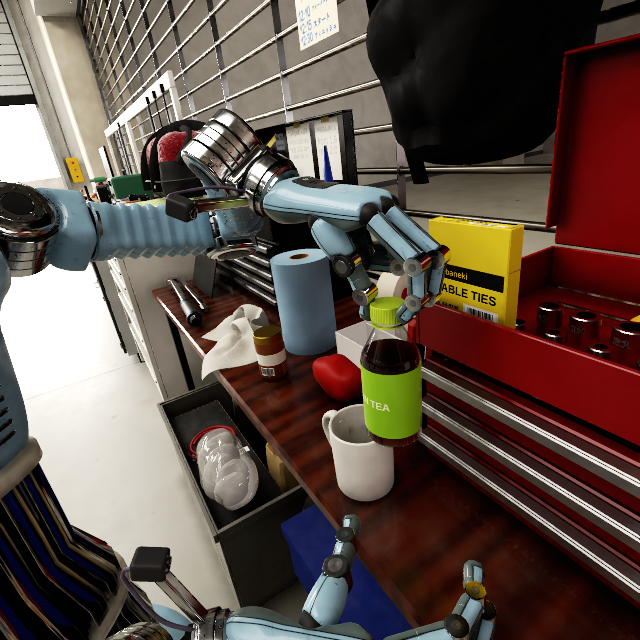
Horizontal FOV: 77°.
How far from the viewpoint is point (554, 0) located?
495mm

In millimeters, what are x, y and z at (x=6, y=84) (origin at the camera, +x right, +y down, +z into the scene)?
(-4302, -3232, 5532)

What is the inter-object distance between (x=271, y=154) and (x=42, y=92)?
24.216 feet

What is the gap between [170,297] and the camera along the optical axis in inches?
53.86

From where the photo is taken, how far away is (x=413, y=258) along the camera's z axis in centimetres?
32.6

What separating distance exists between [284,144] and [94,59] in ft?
16.291

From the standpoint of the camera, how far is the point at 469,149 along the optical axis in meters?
0.584

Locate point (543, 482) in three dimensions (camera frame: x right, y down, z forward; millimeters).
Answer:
(208, 151, 375)

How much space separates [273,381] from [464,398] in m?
0.438

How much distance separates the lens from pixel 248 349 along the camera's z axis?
2.995ft

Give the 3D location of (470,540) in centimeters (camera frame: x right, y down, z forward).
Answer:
(16.7, 24.4, 44.7)

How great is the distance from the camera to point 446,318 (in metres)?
0.443

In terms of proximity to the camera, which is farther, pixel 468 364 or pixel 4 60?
pixel 4 60

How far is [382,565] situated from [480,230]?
0.363 m

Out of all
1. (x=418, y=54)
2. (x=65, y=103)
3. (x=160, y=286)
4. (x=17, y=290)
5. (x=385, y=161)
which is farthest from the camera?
(x=385, y=161)

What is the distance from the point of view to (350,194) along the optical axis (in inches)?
13.80

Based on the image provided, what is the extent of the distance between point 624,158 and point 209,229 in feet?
1.932

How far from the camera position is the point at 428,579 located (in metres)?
0.414

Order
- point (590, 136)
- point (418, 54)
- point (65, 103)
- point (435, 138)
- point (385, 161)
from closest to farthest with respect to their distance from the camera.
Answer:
1. point (590, 136)
2. point (418, 54)
3. point (435, 138)
4. point (65, 103)
5. point (385, 161)

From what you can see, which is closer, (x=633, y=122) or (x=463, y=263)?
(x=463, y=263)

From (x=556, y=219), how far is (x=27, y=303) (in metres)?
4.817

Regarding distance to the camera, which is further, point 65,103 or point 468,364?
point 65,103

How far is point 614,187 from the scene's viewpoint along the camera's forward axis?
0.510m
